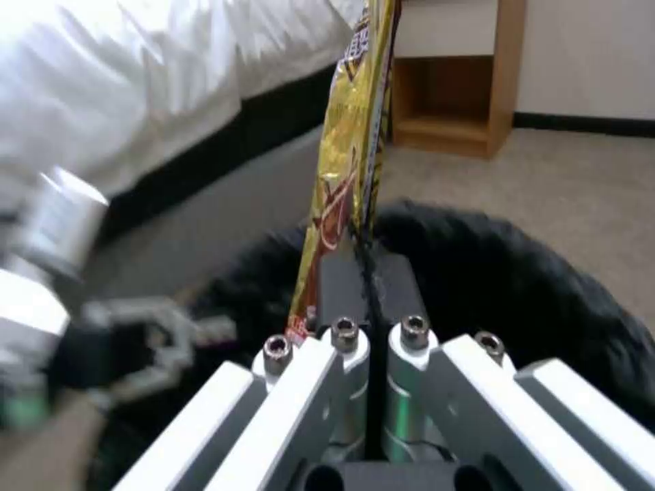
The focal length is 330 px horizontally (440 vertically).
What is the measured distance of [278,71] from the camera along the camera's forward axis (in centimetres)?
91.9

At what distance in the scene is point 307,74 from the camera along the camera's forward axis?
1017mm

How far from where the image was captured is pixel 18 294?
6.82 inches

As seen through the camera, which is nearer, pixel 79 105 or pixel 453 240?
pixel 453 240

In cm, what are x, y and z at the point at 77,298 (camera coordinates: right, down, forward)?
(-55.4, 8.4, 72.7)

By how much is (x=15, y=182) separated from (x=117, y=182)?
15.0 cm

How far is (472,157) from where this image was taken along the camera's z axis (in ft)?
4.073

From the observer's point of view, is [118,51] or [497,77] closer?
[118,51]

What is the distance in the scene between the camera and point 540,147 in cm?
122.4

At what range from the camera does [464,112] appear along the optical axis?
4.571 feet

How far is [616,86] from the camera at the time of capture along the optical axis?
1163mm

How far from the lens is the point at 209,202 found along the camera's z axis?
87.7 centimetres

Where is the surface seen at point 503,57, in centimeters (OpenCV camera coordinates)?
(61.1, -49.8, 114.9)

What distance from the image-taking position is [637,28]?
3.574 feet

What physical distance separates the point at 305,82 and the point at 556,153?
0.908 metres

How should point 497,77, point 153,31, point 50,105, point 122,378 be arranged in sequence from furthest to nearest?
point 497,77
point 153,31
point 50,105
point 122,378

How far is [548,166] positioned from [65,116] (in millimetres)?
1317

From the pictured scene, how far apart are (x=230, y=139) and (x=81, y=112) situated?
346mm

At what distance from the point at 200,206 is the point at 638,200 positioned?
3.885 ft

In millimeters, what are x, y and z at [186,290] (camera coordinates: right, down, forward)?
(-377, 85, 882)

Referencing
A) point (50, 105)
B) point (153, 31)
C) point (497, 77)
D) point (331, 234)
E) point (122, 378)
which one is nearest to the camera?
point (331, 234)

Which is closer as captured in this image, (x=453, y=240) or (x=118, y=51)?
(x=453, y=240)

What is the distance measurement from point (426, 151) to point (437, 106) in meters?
0.256
